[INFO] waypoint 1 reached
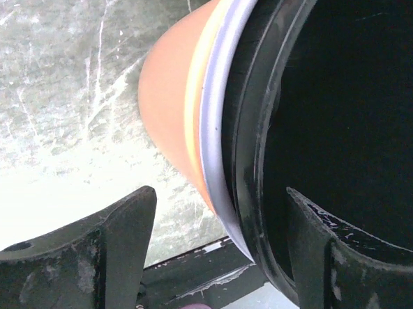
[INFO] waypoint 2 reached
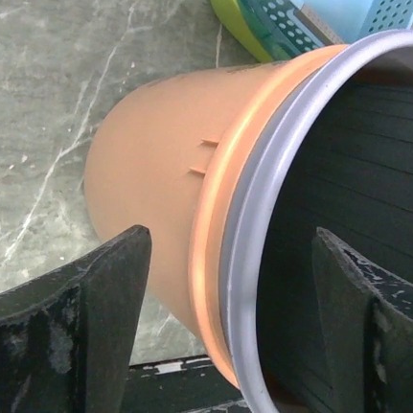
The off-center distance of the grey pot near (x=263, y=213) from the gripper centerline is 13 millimeters right.
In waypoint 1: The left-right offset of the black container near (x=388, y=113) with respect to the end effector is 143 millimeters right.
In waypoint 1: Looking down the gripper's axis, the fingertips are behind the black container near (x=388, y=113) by 114 millimeters.
